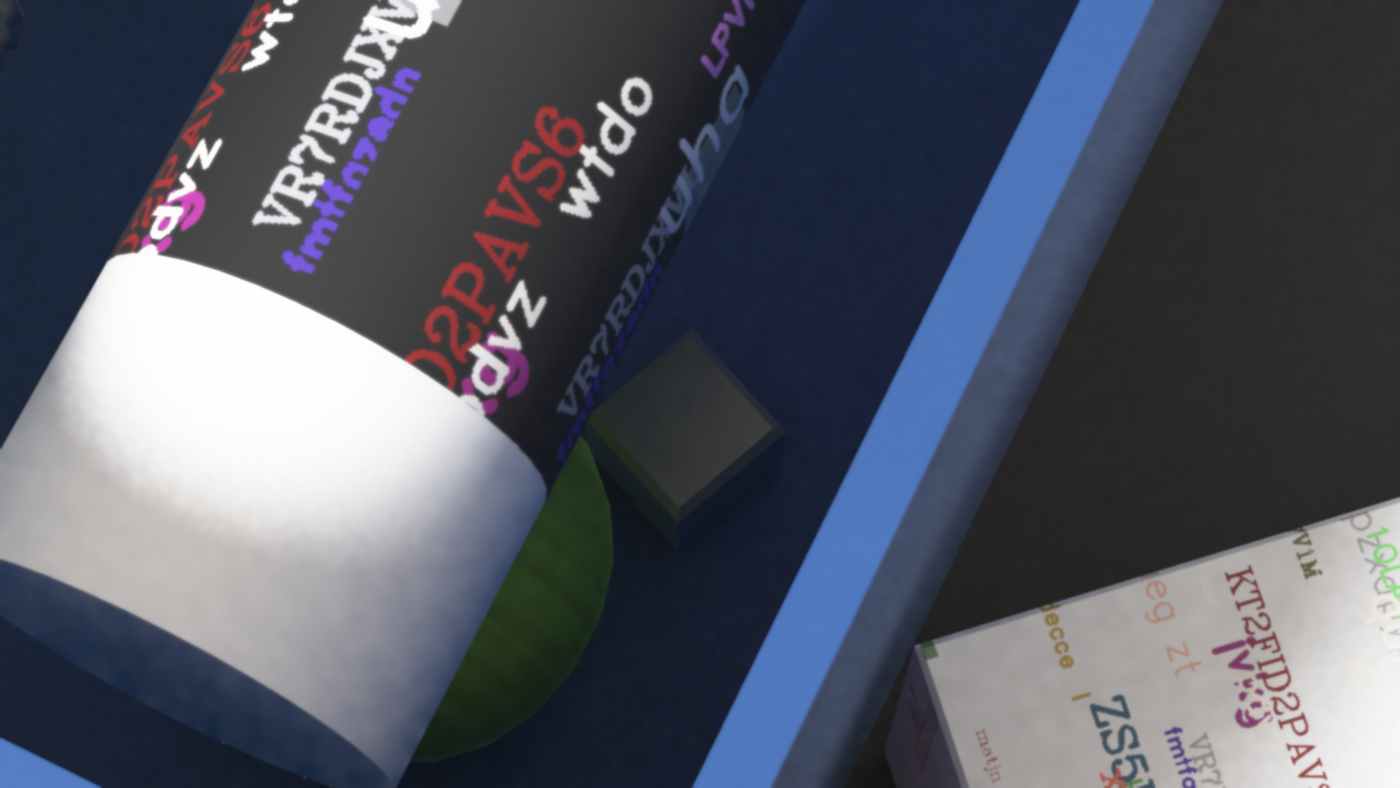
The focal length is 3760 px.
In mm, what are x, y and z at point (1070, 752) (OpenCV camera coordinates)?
(46, 44, 465)

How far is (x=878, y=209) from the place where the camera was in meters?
0.56

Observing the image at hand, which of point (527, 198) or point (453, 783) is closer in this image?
point (527, 198)

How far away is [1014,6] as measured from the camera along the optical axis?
568mm

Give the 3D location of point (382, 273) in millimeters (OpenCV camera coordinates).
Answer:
(-36, -14, 429)

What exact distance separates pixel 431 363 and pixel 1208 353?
0.542 ft

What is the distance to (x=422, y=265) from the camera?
43.0 cm

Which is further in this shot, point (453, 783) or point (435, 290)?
point (453, 783)

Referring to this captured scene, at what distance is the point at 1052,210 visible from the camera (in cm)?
38.4

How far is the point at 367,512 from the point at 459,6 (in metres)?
0.06

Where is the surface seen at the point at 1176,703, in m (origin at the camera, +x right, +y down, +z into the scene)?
(0.059, 0.038, 0.467)

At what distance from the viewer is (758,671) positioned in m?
0.37

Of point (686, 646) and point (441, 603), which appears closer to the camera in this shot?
point (441, 603)

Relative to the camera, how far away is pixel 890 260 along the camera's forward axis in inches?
21.92

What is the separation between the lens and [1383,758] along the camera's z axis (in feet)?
1.52

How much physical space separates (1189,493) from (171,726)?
15.1 centimetres

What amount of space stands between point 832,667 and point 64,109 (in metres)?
0.23

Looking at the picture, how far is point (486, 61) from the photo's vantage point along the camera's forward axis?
0.44m

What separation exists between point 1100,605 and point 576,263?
8.2cm

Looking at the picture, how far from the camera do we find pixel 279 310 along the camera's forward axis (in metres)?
0.43

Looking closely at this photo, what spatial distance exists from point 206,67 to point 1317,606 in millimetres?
194
